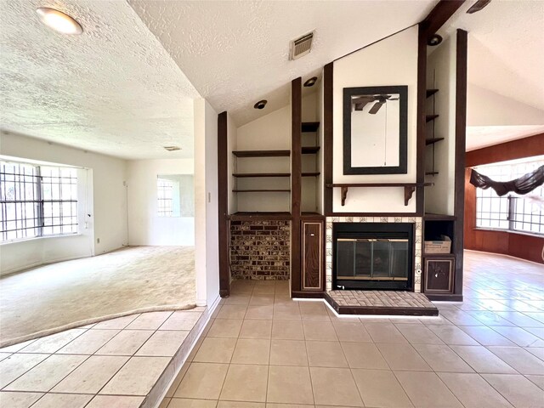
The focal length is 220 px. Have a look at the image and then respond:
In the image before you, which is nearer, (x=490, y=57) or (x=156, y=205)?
(x=490, y=57)

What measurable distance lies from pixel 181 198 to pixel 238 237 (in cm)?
285

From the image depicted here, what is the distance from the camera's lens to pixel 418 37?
8.89 ft

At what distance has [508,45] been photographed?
109 inches

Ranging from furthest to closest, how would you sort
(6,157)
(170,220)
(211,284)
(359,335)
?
(170,220), (6,157), (211,284), (359,335)

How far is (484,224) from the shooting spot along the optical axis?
5.45 metres

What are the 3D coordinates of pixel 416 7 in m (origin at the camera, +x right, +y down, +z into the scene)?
(1.49, -2.04, 2.30)

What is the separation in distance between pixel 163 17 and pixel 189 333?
2.35m

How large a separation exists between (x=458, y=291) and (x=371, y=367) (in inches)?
75.5

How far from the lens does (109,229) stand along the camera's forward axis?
521 cm

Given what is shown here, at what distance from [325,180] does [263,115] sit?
1.57 meters

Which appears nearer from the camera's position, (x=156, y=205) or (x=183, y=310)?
(x=183, y=310)

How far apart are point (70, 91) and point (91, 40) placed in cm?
99

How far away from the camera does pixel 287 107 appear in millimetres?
3617

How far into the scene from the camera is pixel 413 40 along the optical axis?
2719mm

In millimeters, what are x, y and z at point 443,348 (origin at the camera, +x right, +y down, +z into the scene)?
(1498, 1267, 1944)

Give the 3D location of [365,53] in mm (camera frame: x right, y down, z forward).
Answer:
(1162, -1867, 2752)

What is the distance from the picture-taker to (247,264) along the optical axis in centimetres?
363

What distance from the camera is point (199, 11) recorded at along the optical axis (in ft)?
4.48

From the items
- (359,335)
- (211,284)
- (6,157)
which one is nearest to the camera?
(359,335)

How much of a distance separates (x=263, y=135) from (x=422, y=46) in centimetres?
231

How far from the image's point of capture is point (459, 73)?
277 centimetres
